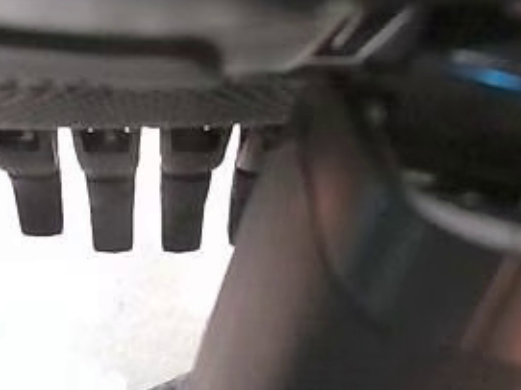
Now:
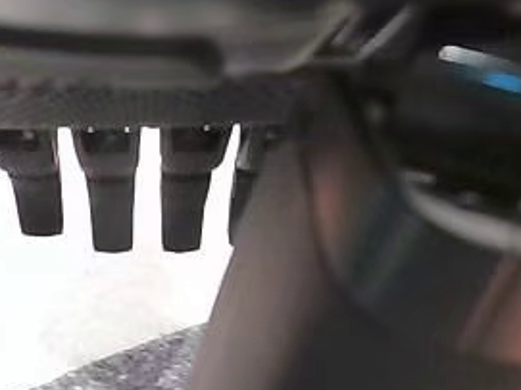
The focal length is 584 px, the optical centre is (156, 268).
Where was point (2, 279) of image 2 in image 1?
[38, 316]
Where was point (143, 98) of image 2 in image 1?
on the gripper
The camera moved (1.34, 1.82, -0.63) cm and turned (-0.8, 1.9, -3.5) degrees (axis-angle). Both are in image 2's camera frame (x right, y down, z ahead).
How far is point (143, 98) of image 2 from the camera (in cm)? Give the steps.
Match in image 1: it moves with the camera, so can't triangulate
Depth by eye ≈ 7.8 cm
